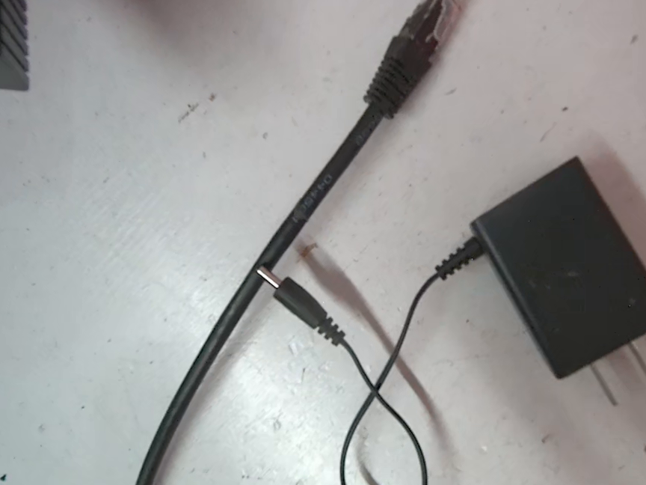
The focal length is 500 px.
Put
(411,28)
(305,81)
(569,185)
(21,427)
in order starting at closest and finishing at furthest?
(569,185)
(411,28)
(305,81)
(21,427)

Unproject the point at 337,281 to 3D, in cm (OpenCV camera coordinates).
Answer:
(0.6, 1.3, 17.8)

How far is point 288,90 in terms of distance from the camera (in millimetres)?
186

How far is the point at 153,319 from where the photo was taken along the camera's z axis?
0.200 metres

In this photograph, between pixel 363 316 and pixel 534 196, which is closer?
pixel 534 196

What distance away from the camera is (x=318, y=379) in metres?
0.179

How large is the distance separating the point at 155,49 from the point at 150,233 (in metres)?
0.066

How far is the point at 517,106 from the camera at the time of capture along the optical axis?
0.531 ft

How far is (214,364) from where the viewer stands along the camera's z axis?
192 millimetres

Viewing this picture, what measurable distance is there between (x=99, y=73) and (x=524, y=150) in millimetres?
166

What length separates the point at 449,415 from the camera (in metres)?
0.165

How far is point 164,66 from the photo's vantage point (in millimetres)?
202

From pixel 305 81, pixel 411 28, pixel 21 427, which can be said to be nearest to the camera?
pixel 411 28

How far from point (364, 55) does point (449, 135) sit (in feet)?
0.134

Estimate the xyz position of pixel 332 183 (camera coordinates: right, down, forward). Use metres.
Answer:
(0.004, -0.018, 0.166)

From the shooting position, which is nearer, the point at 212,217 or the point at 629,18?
the point at 629,18

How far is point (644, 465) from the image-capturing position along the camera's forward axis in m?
0.147

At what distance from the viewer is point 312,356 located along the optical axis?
180 millimetres

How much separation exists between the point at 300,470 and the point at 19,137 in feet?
0.559

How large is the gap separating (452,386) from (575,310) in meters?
0.050

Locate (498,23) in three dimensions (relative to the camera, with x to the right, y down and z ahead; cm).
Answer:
(5.9, -6.8, 16.5)

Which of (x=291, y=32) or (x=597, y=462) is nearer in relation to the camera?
(x=597, y=462)

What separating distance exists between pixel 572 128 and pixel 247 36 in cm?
11.9
